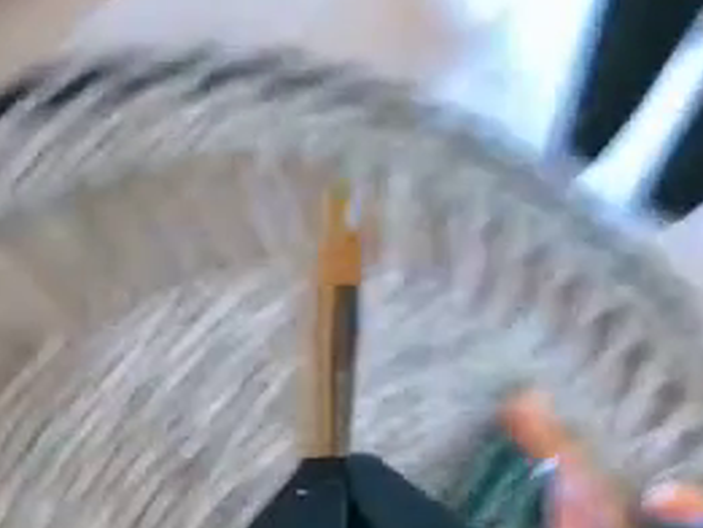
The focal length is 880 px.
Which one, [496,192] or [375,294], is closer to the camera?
[375,294]

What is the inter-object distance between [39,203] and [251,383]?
6.7 cm

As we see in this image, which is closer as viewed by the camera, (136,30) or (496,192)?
(136,30)

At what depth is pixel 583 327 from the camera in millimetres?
286

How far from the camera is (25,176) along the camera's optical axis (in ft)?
0.66

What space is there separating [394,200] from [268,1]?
2.82 inches

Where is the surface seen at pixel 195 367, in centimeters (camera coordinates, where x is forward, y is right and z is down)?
(20.7, -3.8, 2.5)

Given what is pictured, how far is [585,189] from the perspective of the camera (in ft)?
1.03

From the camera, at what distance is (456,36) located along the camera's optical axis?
313 mm

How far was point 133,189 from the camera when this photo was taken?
8.57 inches

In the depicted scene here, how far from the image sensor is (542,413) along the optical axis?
262 mm

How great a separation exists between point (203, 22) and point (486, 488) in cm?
15.3

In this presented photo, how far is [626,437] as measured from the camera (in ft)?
0.91

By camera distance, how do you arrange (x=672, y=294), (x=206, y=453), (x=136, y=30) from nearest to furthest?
(x=206, y=453)
(x=136, y=30)
(x=672, y=294)

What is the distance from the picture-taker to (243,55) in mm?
253

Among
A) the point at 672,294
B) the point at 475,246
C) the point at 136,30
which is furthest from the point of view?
the point at 672,294

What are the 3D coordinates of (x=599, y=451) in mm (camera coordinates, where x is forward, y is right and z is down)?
(267, 74, 57)

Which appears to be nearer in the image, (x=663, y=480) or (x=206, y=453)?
(x=206, y=453)

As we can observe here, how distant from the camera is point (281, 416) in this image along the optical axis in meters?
0.21

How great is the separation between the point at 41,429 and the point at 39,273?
3.7cm

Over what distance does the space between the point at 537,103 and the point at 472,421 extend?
0.422 feet

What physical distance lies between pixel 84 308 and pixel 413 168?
0.12 metres

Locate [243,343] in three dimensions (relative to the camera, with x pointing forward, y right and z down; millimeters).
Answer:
(217, -27, 20)
